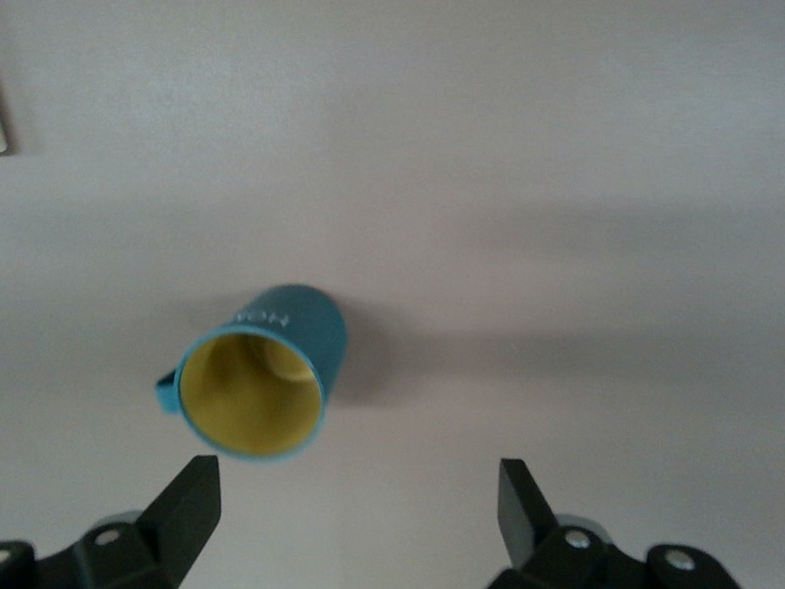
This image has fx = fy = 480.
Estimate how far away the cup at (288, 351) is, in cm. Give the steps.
Real size ≈ 11.7 cm
Edges: (206, 441), (334, 302)
Size in pixels = √((334 - 206)² + (441 - 302)²) = 189 px
Depth = focal length · real size / size in pixels = 480 · 11.7 / 189 = 29.7 cm
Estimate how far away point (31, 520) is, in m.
0.413
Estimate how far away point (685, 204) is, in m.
0.300
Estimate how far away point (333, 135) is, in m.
0.300
